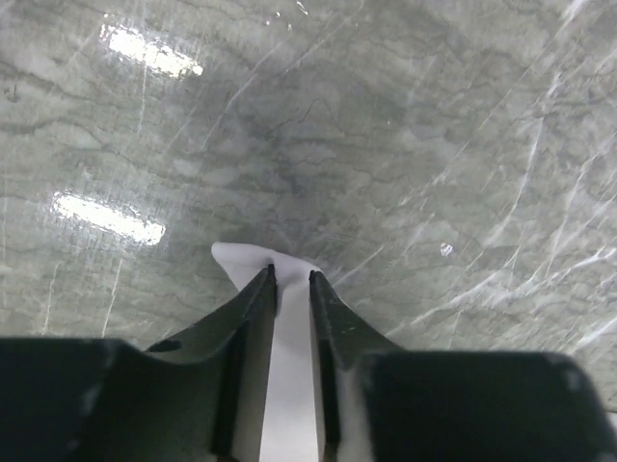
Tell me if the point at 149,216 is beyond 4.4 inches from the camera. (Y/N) Y
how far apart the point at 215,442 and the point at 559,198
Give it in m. 0.199
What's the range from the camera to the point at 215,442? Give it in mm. 65
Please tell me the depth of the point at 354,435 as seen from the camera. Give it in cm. 3.4
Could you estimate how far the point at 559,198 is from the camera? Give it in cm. 19.0
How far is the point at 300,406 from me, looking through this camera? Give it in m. 0.197
